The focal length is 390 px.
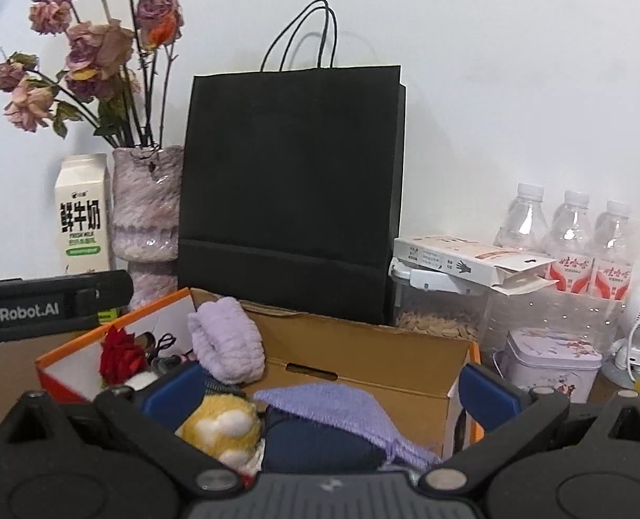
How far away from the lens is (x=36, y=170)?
66.4 cm

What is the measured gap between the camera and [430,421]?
13.05 inches

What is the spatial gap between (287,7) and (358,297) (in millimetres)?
403

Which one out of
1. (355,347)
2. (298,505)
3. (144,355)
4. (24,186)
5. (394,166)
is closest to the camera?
(298,505)

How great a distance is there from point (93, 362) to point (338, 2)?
20.04 inches

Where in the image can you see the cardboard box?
[374, 356]

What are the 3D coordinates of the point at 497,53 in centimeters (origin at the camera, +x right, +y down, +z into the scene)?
(21.6, -25.7, 39.9)

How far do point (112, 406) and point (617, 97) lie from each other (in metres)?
0.565

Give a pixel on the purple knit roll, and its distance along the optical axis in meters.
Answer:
(227, 340), 0.354 meters

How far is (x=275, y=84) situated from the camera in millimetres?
384

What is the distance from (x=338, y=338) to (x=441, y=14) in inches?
16.28

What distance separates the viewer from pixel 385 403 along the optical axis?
0.359m

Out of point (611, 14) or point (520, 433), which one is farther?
point (611, 14)

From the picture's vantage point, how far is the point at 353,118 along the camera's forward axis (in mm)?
358

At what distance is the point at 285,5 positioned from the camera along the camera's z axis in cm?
45.9

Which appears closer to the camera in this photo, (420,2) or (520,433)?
(520,433)

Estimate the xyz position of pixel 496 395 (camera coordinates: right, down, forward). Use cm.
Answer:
(5.0, 3.9, 9.8)

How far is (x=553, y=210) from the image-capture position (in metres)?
0.419

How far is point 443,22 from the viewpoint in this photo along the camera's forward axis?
16.09 inches
